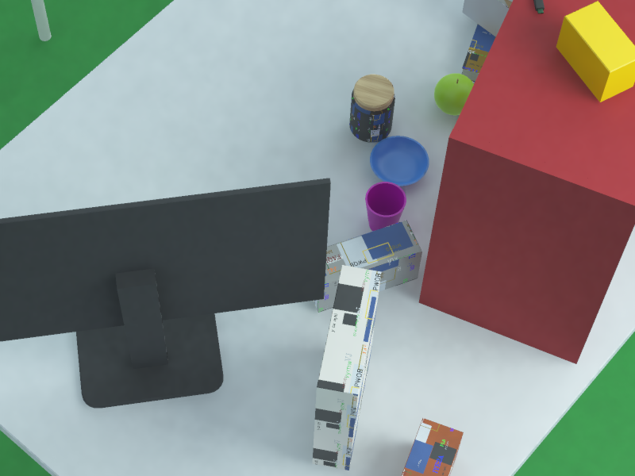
Query: Which has more distance from the camera: the spot at (198, 166) or the block seen at (598, 51)?
Result: The spot at (198, 166).
Query: Tell me how far into the scene the monitor seen at (159, 281) sits, measured from the camera.
Result: 2.15 m.
Query: Could you estimate how far the box seen at (374, 254) is from the camera?
Result: 2.34 m.
Query: From where the camera stands, is the spot at (501, 41) or the cup seen at (384, 205) closer?
Result: The spot at (501, 41).
Query: Need to know the nearer one: the spot at (579, 400) or the spot at (69, 469).
Result: The spot at (69, 469).
Query: distance from camera to the spot at (272, 412)?
Result: 2.31 m.
